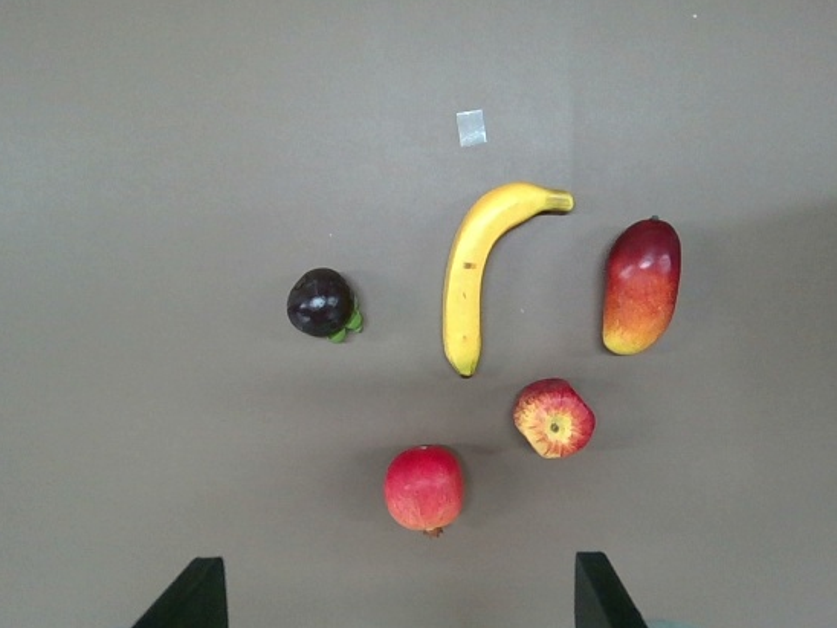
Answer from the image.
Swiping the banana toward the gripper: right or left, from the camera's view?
Left
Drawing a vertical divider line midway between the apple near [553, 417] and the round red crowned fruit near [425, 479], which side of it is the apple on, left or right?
Right
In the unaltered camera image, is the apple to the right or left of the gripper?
Right
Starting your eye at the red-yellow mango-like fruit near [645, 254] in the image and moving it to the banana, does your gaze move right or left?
Left
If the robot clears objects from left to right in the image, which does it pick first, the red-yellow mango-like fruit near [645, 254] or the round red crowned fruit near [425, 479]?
The round red crowned fruit
